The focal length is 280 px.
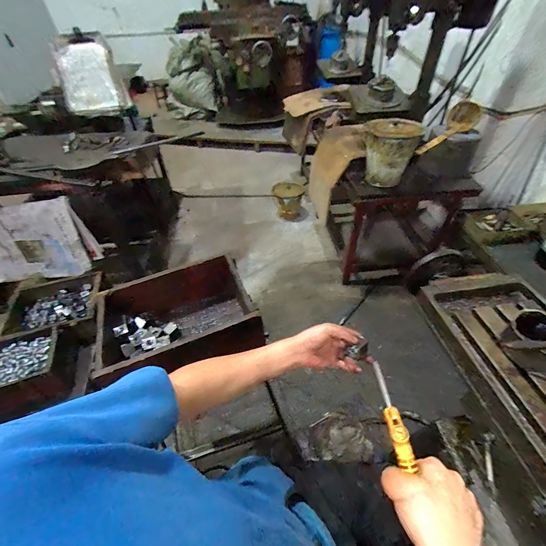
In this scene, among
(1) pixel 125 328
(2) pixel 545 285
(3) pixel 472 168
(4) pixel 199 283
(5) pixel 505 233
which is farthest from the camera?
(3) pixel 472 168

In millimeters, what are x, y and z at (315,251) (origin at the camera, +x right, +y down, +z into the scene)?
(307, -159, 2077)

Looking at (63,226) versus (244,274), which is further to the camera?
(244,274)

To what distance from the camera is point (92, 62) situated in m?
1.135

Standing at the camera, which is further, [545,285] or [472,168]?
[472,168]

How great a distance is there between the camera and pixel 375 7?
73.23 inches

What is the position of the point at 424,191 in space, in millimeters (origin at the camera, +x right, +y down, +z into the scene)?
(854, -460, 1604)

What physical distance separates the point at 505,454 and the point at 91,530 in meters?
0.624

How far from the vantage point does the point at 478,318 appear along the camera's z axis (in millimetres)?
572

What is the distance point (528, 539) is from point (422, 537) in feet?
1.123

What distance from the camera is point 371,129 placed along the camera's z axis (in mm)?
1303

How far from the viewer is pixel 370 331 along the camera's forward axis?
1.596m

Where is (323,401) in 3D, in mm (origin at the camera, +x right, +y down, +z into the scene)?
(224, 575, 1272)

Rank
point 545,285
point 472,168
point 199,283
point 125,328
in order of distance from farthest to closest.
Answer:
point 472,168, point 545,285, point 199,283, point 125,328

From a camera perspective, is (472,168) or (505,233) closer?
(505,233)

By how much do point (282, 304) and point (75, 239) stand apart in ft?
3.834

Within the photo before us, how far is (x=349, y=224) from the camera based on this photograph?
2.000 meters

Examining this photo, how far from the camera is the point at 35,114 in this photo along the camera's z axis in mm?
1695

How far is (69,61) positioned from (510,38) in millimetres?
2205

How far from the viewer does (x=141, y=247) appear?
6.901 ft

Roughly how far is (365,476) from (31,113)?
244.5 cm

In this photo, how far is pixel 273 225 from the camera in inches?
95.09

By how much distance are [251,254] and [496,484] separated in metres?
1.880
